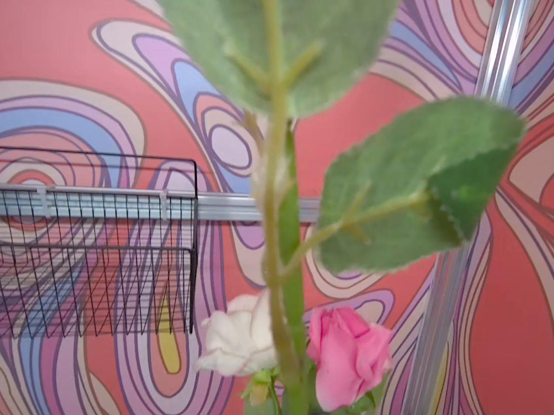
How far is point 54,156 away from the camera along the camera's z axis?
454 mm

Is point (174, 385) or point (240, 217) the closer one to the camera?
point (240, 217)

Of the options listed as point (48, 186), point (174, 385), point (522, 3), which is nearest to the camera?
point (48, 186)

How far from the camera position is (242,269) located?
0.53 meters

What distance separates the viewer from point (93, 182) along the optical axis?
0.47m

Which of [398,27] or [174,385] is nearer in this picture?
[398,27]

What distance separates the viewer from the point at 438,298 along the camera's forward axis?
22.43 inches

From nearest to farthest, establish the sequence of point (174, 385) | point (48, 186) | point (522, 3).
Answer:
point (48, 186) < point (522, 3) < point (174, 385)

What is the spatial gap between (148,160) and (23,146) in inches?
5.73

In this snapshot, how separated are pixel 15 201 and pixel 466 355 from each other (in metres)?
0.67

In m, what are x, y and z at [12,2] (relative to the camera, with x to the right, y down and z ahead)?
(-0.295, -0.213, 0.416)

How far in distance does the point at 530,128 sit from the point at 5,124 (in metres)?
0.67

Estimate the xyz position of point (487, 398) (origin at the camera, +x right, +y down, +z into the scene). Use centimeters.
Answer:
(32.4, 27.4, 47.6)

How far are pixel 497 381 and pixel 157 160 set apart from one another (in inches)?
22.47

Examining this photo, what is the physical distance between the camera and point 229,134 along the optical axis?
19.01 inches

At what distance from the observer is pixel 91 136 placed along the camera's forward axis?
456 mm

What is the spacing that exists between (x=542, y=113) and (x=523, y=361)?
307 millimetres

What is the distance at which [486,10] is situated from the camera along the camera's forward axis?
0.49 m

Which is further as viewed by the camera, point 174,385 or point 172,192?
point 174,385

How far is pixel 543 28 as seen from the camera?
1.445ft

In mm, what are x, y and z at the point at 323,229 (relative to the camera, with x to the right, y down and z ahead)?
(11, 5, 82)

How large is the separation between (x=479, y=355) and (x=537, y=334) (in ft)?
0.37

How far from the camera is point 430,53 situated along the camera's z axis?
495 mm
